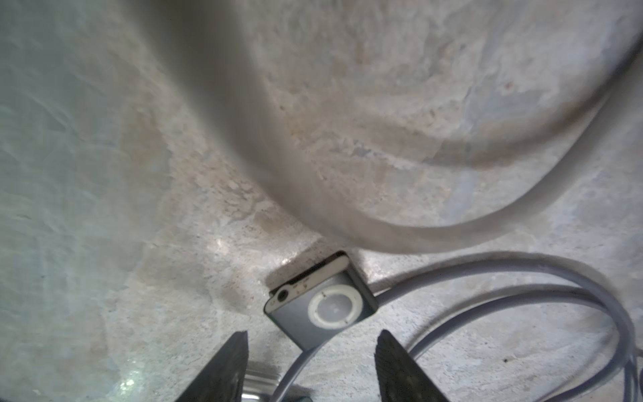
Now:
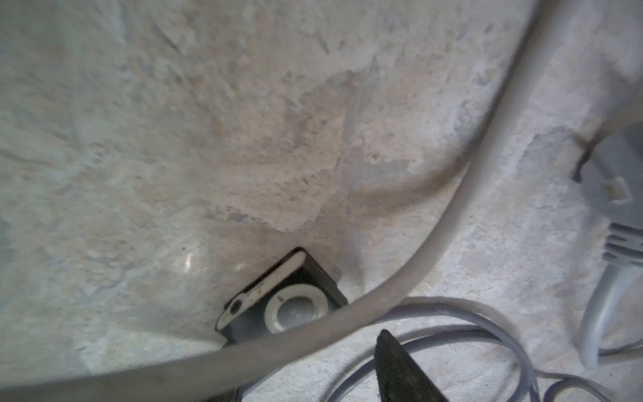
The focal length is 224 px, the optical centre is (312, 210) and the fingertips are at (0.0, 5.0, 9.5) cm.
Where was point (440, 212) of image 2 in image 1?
[563, 152]
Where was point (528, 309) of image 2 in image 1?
[638, 273]
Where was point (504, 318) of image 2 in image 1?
[609, 282]
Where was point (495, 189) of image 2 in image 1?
[633, 126]
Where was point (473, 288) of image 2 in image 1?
[582, 244]
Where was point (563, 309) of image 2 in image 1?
out of view
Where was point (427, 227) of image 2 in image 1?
[546, 169]
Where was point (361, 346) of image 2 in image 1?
[451, 299]
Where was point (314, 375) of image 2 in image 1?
[401, 324]
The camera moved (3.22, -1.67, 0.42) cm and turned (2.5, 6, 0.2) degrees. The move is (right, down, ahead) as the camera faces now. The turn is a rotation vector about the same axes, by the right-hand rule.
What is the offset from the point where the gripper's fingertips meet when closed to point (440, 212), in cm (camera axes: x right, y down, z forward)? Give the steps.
Same point in image 1: (563, 152)
Lens distortion: small
Corrected for the turn = (563, 152) rotated by (-2.5, -6, -0.2) degrees = (513, 167)
Shift in x = 513 - 440 = 73 px
Pixels from centre = 513 - 312 = 201 px
Depth = (focal length · move right - pixels from centre · move ahead) / shift = (224 · 3.22 - 201 · 0.42) / 73 = (721.28 - 84.42) / 73 = 636.86 / 73 = 8.7 cm
Right of the camera = (x - centre x) · depth / focal length = (440 - 312) · 8.7 / 224 = 5.0 cm
Down from the camera = (y - centre y) · depth / focal length = (212 - 210) · 8.7 / 224 = 0.1 cm
Offset = (right, down, depth) - fingertips = (5.0, 0.1, 8.7) - (0.0, 5.0, 9.5) = (5.0, -4.9, -0.8) cm
Between the fingers? no
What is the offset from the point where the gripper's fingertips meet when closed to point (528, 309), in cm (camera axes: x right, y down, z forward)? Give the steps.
Same point in image 1: (638, 273)
Lens distortion: small
Corrected for the turn = (638, 273) rotated by (-2.5, -6, -0.2) degrees = (578, 274)
Shift in x = 578 - 528 = 50 px
Pixels from centre = 578 - 312 = 266 px
Depth = (focal length · move right - pixels from centre · move ahead) / shift = (224 · 3.22 - 266 · 0.42) / 50 = (721.28 - 111.72) / 50 = 609.56 / 50 = 12.2 cm
Right of the camera ≈ 11.8 cm
Down from the camera ≈ 5.0 cm
Offset = (right, down, depth) - fingertips = (11.8, 5.0, 12.2) - (0.0, 5.0, 9.5) = (11.8, 0.0, 2.7) cm
Between the fingers? no
